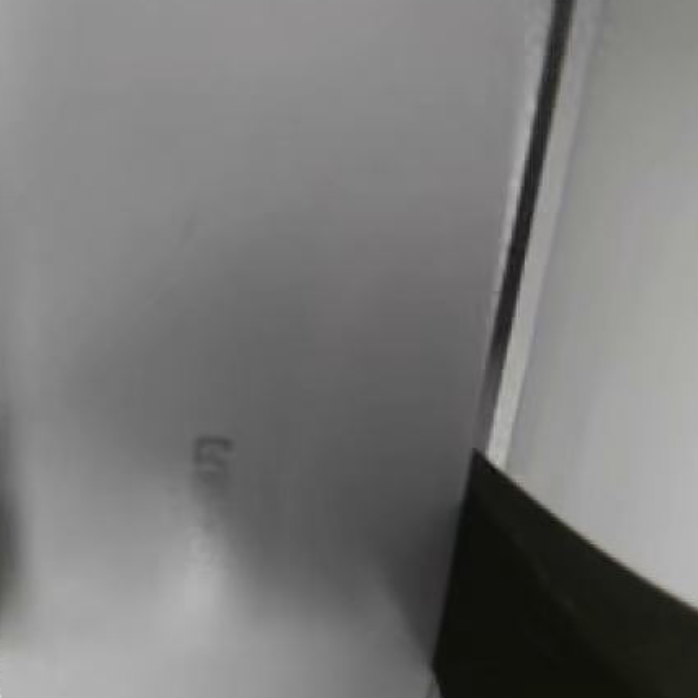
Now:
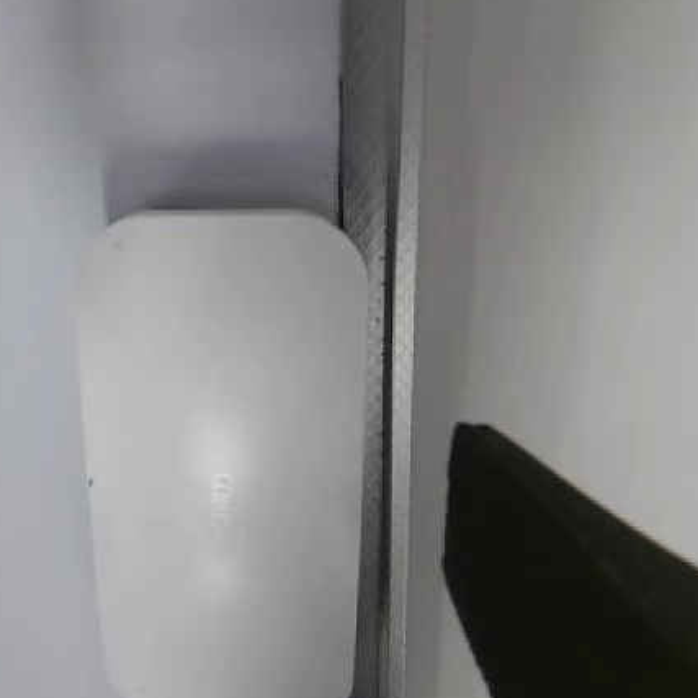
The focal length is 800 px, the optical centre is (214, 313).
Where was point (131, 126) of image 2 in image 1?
out of view
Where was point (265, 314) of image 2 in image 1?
out of view
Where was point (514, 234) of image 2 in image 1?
out of view
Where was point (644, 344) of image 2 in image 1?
out of view
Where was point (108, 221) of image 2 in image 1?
out of view
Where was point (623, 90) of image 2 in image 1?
out of view
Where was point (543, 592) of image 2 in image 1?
on the gripper
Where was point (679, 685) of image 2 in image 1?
on the gripper
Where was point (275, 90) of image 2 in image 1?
out of view
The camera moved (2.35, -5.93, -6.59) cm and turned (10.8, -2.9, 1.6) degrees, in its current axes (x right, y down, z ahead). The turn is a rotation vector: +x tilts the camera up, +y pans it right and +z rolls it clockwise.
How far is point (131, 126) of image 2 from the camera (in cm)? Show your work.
Same point in image 1: out of view, so can't triangulate
Estimated depth: about 19.5 cm
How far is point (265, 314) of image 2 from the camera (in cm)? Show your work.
Same point in image 1: out of view, so can't triangulate
Estimated depth: about 18.5 cm
